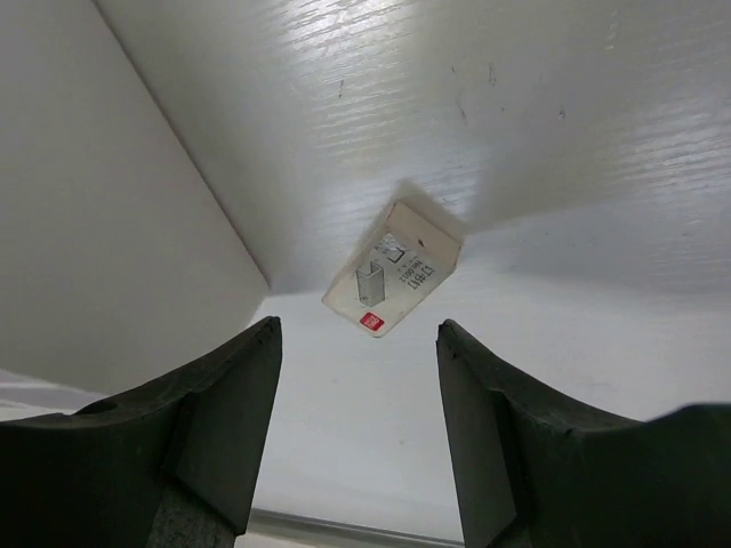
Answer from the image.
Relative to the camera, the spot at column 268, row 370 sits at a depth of 133 mm.
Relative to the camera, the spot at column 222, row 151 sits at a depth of 170 mm.
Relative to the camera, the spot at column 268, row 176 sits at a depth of 171 mm.
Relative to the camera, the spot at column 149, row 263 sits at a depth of 150 mm.
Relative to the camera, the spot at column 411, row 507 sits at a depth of 333 mm.
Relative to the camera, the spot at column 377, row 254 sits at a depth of 160 mm.
